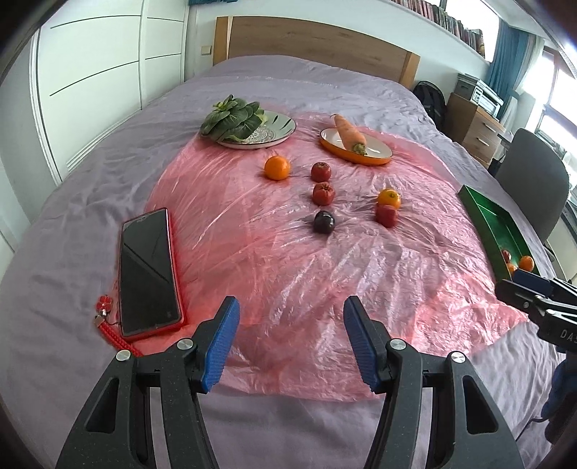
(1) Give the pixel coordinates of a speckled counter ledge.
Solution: I'd need a view that shows the speckled counter ledge, and this one doesn't.
(2) Point to the orange dish, then give the depth in centimetres.
Solution: <377, 149>, 46.4 cm
(3) Point to a red case.
Solution: <176, 276>
(4) Give the pixel coordinates of a pink plastic sheet.
Solution: <274, 267>
